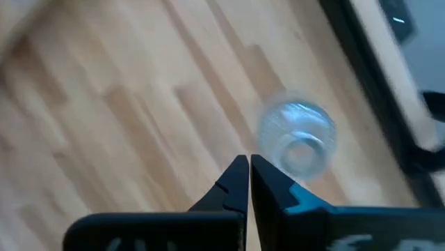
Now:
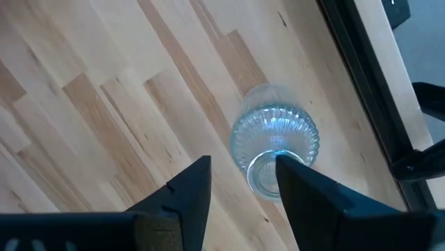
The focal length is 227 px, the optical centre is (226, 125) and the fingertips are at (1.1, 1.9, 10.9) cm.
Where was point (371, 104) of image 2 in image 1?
[380, 107]
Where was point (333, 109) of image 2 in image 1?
[345, 112]
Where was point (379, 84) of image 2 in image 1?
[385, 89]
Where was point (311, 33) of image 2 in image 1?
[322, 44]
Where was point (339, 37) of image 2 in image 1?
[347, 47]
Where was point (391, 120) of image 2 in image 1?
[398, 121]
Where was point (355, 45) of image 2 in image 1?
[362, 55]
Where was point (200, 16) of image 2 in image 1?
[224, 30]
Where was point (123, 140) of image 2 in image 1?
[152, 142]
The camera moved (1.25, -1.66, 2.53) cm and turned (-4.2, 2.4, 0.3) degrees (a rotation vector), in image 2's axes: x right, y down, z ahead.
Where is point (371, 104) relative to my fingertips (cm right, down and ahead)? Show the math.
Same point in image 1: (380, 107)
Lens distortion: small
With the camera's turn undone = (380, 107) rotated by (4.2, -2.4, -0.3) degrees = (368, 90)
Shift in y = 90 - 104 = -14 px
Pixels from centre = 90 - 125 = -35 px
Depth = (focal length * move down - pixels from centre * move ahead) / shift = (227 * (-1.66) - (-35) * 2.53) / (-14) = (-376.82 - (-88.55)) / (-14) = -288.27 / (-14) = 20.6 cm
Right of the camera = (x - centre x) * depth / focal length = (371 - 226) * 20.6 / 227 = 13.2 cm
Down from the camera = (y - centre y) * depth / focal length = (104 - 125) * 20.6 / 227 = -1.9 cm
From the fingertips = (right, down, depth) - fingertips = (13.2, -1.9, 20.6) - (1.1, 1.9, 10.9) = (12.1, -3.8, 9.7) cm
Between the fingers? no
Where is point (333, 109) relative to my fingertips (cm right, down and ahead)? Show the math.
Same point in image 1: (345, 112)
Lens distortion: small
With the camera's turn undone = (345, 112) rotated by (4.2, -2.4, -0.3) degrees = (334, 95)
Shift in y = 95 - 109 = -14 px
Pixels from centre = 95 - 125 = -30 px
Depth = (focal length * move down - pixels from centre * move ahead) / shift = (227 * (-1.66) - (-30) * 2.53) / (-14) = (-376.82 - (-75.9)) / (-14) = -300.92 / (-14) = 21.5 cm
Right of the camera = (x - centre x) * depth / focal length = (333 - 226) * 21.5 / 227 = 10.1 cm
Down from the camera = (y - centre y) * depth / focal length = (109 - 125) * 21.5 / 227 = -1.5 cm
From the fingertips = (right, down, depth) - fingertips = (10.1, -1.5, 21.5) - (1.1, 1.9, 10.9) = (9.0, -3.4, 10.6) cm
Between the fingers? no
